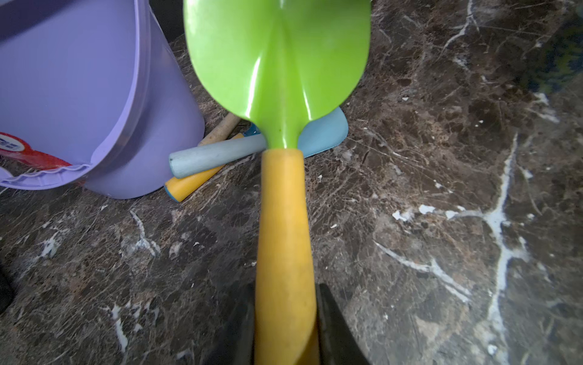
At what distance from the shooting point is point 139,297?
18.9 cm

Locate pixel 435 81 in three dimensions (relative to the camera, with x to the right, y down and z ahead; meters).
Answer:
(0.191, -0.114, 0.261)

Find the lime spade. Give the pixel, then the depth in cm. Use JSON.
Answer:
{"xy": [277, 63], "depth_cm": 9.7}

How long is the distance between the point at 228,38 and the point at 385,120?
207 mm

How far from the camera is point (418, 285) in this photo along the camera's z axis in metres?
0.16

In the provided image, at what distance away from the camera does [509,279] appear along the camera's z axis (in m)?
0.15

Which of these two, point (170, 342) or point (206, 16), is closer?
point (206, 16)

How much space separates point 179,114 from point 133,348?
203 millimetres

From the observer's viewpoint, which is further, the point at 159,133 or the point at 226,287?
the point at 159,133

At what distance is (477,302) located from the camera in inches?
5.82

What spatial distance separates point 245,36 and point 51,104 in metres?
0.14

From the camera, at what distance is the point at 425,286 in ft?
0.52

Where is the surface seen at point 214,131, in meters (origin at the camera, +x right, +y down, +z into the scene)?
(-0.088, -0.052, 0.252)

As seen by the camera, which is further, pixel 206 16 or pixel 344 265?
pixel 344 265

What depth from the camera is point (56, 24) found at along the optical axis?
0.383 ft

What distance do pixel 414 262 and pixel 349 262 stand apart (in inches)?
2.03

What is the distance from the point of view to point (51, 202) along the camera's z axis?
0.27 meters

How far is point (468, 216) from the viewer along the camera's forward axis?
17.7cm
